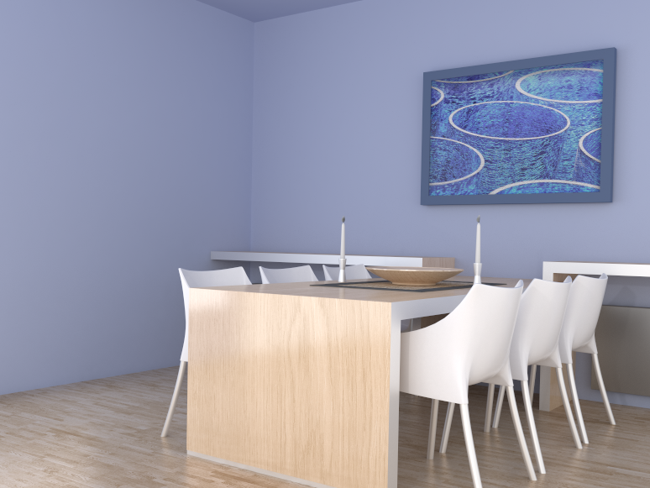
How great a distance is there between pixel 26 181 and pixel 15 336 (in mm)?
918

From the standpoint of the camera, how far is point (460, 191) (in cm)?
493

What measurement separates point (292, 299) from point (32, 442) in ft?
4.76

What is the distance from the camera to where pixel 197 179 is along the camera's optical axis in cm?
559

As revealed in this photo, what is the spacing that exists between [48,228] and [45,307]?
1.60 ft

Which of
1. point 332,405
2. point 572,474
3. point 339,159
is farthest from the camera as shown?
point 339,159

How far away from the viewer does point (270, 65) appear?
5.97 metres

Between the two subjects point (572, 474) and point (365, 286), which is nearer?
point (572, 474)

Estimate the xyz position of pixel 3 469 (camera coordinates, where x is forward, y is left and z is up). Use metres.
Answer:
(2.93, 1.27, -0.89)

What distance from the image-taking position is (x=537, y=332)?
3139 millimetres

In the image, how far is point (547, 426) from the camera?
382cm

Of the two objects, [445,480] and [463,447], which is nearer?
[445,480]

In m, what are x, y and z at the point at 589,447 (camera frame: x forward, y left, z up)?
(3.43, -1.22, -0.94)

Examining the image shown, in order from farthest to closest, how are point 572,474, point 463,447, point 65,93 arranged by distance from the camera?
1. point 65,93
2. point 463,447
3. point 572,474

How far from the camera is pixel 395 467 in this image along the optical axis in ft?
8.68

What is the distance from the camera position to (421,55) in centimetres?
519

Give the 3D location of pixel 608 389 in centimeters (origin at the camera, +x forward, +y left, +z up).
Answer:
(435, -166, -85)

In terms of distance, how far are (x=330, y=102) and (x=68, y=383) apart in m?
2.73

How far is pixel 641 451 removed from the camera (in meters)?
3.38

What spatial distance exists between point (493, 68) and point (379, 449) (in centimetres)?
300

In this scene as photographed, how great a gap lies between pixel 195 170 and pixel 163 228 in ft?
1.74

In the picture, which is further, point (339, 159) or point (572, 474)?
point (339, 159)

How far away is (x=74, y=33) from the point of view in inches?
185
